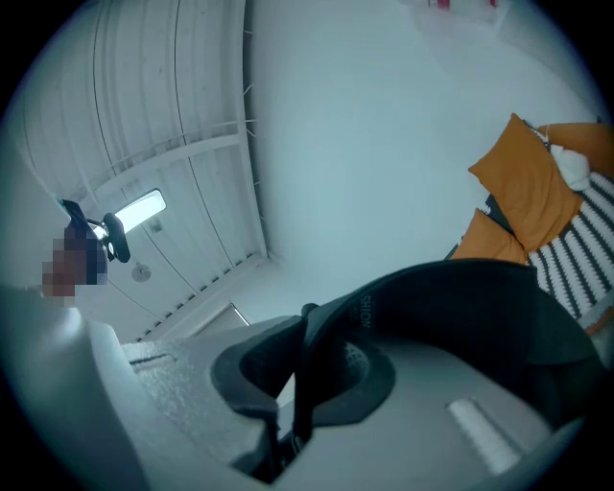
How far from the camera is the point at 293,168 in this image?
4.449 feet

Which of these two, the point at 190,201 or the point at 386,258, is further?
the point at 190,201

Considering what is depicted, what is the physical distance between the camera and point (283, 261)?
258.4 centimetres

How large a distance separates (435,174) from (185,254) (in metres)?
2.61

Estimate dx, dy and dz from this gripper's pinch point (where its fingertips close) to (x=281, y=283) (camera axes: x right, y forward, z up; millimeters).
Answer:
(-440, 2266, -602)

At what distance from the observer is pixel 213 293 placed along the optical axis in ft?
6.81

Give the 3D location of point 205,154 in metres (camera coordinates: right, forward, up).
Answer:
(-1.119, 1.243, 0.982)

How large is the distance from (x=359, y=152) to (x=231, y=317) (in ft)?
9.05

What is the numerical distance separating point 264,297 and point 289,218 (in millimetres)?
1335

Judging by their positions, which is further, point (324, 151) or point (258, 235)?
point (258, 235)

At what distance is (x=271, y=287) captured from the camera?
2.32 m

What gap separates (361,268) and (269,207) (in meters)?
1.47

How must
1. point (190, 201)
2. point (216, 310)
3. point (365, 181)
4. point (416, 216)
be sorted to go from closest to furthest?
point (416, 216)
point (365, 181)
point (190, 201)
point (216, 310)

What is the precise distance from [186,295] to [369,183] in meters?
2.81

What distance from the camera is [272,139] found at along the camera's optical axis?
1.30 meters

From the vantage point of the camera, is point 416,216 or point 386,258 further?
point 386,258

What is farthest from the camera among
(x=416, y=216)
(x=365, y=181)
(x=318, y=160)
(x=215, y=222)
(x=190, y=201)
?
(x=215, y=222)

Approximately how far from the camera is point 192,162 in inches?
46.13

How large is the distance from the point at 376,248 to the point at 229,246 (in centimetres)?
207.9

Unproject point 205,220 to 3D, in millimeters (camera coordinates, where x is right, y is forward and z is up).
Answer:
(-1317, 1631, 315)

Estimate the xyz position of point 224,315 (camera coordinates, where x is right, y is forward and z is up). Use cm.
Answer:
(-140.9, 212.2, -119.7)

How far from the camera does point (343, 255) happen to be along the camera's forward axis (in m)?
1.54

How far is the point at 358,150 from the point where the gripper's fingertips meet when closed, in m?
1.11

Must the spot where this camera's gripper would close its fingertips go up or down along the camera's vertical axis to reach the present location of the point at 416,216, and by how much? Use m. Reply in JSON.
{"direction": "up", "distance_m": 0.248}

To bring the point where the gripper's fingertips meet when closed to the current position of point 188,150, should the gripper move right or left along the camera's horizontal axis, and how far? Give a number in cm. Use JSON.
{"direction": "left", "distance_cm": 110.9}

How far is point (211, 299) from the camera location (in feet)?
6.70

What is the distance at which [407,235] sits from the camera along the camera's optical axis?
0.97 m
